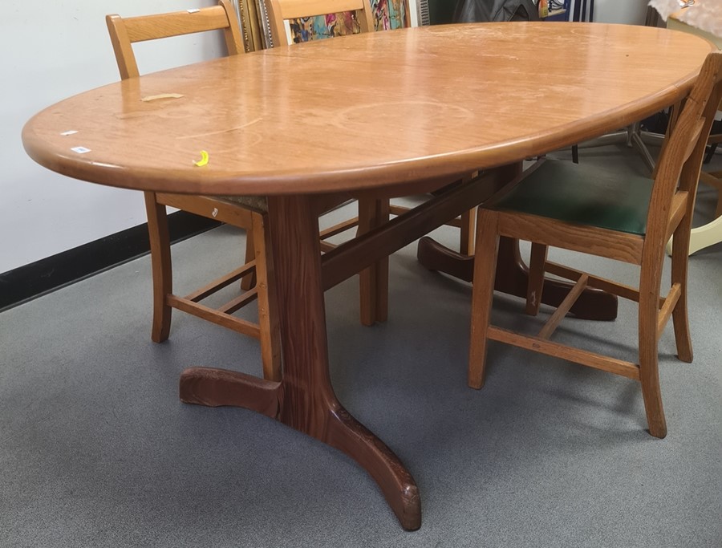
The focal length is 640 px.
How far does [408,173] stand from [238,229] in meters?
2.01

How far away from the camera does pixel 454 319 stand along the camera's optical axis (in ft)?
6.72

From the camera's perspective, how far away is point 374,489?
4.58 feet

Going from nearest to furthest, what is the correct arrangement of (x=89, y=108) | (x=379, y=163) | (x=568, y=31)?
(x=379, y=163) → (x=89, y=108) → (x=568, y=31)

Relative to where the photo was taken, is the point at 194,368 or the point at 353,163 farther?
the point at 194,368

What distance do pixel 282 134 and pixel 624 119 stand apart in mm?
580

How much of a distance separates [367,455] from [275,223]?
0.53m

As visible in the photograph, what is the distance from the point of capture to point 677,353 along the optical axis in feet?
5.94

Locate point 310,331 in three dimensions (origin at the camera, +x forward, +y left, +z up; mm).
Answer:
(1369, 107, -123)

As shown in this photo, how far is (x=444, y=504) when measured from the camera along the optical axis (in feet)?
4.42

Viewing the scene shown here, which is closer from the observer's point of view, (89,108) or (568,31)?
(89,108)

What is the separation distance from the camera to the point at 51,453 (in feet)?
5.02

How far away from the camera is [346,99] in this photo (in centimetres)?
126

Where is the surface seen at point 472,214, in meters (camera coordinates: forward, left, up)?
(2.35, -0.41, 0.22)

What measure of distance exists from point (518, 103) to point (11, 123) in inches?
67.6

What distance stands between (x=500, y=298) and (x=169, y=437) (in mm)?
1151

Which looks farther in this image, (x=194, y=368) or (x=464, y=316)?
(x=464, y=316)

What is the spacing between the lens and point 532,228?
1.50 meters

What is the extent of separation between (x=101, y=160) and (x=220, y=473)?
2.66 feet

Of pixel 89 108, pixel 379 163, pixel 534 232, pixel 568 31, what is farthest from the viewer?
pixel 568 31

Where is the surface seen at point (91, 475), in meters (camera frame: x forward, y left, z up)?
(1.46, 0.61, -0.46)

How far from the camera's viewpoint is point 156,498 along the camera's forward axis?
1387 millimetres

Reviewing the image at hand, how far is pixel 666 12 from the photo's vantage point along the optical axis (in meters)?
2.84
